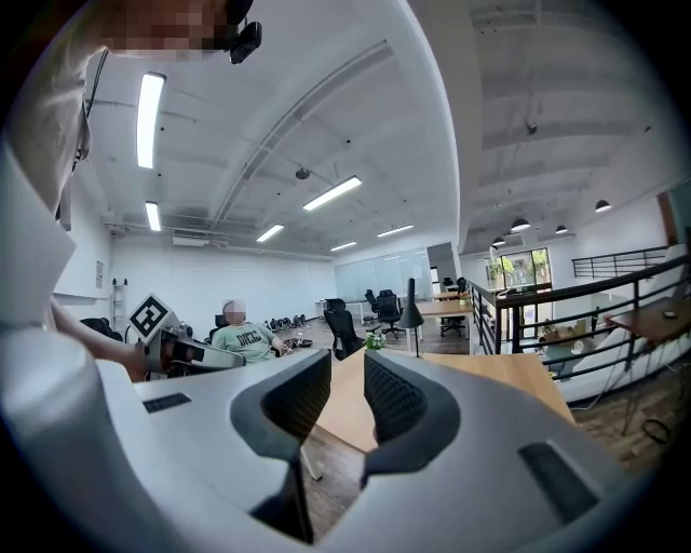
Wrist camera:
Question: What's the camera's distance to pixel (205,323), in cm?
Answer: Approx. 358.4 centimetres.

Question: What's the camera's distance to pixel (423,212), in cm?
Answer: Approx. 521.5 centimetres.

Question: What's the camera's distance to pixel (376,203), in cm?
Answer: Approx. 460.7 centimetres.

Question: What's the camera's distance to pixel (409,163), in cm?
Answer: Approx. 291.9 centimetres.

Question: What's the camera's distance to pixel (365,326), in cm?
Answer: Approx. 477.1 centimetres.

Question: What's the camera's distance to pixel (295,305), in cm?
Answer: Approx. 593.9 centimetres.

